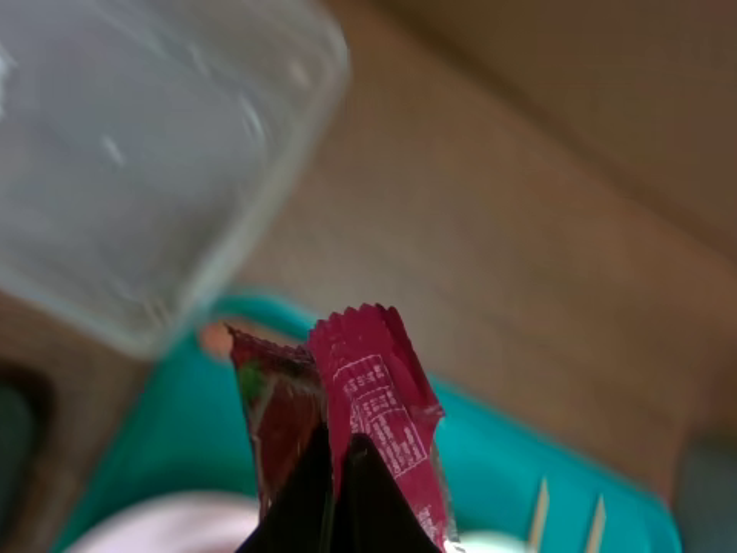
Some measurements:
closer one? pixel column 570, row 346 / pixel column 2, row 450 Pixel column 2, row 450.
Depth comparison between pixel column 63, row 390 and pixel column 347, row 449: which is farther? Pixel column 63, row 390.
whats closer to the camera pixel column 591, row 492 or pixel column 220, row 189 Pixel column 220, row 189.
